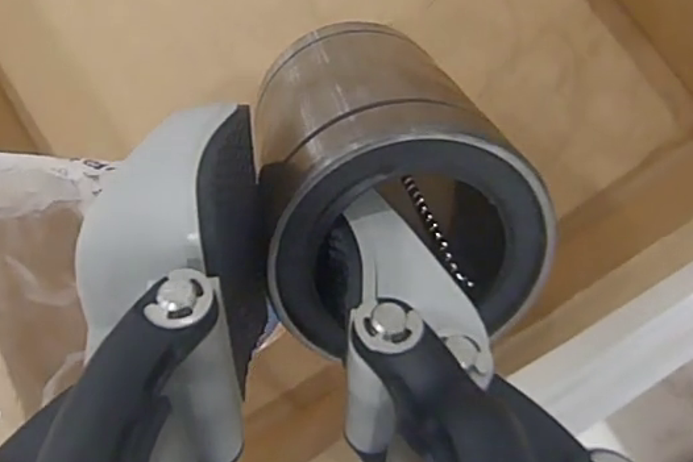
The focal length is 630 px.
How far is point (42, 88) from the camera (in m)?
0.254
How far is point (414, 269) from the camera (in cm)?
10.6
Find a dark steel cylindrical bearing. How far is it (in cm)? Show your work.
Pixel: (353, 109)
Endpoints: (264, 197), (537, 171)
Span in pixels = sqrt((537 - 264)**2 + (197 - 171)**2) = 274 px
True span ~ 5.1 cm
Distance from the camera = focal length * true span / span in pixels = 630 * 5.1 / 274 = 11.7 cm
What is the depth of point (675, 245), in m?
0.135
